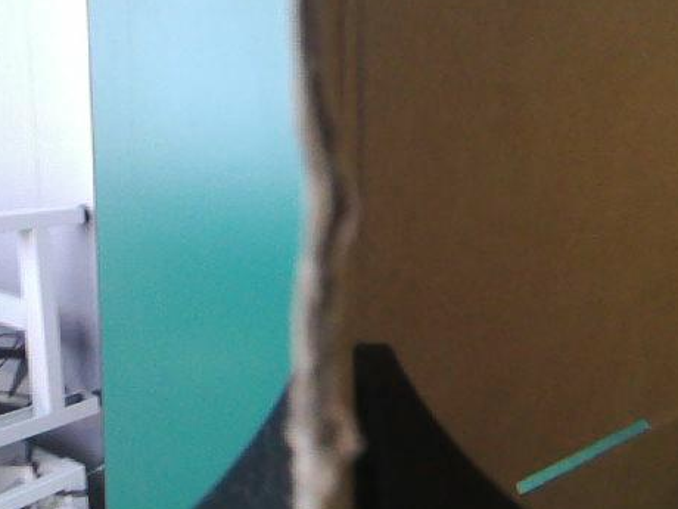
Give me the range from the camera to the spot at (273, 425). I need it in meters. 0.09 meters
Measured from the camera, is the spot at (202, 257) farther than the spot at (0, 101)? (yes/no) no
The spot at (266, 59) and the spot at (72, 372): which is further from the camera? the spot at (72, 372)
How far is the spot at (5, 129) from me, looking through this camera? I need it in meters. 2.53 meters
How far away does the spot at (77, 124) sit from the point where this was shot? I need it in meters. 2.22 meters
